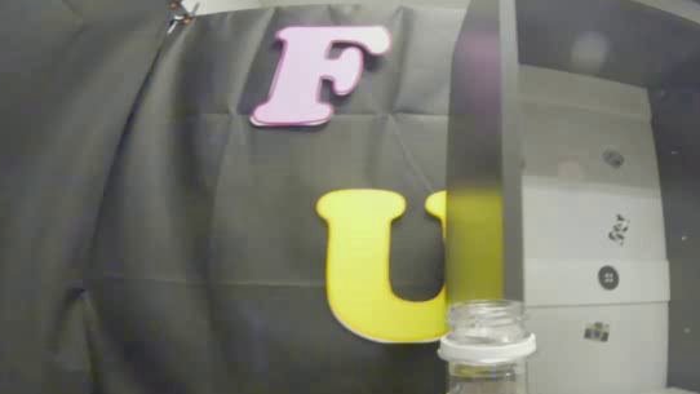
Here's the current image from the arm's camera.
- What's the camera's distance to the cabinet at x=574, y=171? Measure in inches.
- It's roughly 23.7in from the lens.
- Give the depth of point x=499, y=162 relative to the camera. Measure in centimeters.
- I'd estimate 30.1cm.
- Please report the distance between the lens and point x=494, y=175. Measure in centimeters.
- Maybe 31.6cm.
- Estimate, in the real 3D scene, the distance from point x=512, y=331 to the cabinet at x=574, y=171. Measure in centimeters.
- About 59.4cm.
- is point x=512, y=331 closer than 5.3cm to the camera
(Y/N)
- N
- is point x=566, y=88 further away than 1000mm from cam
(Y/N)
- N
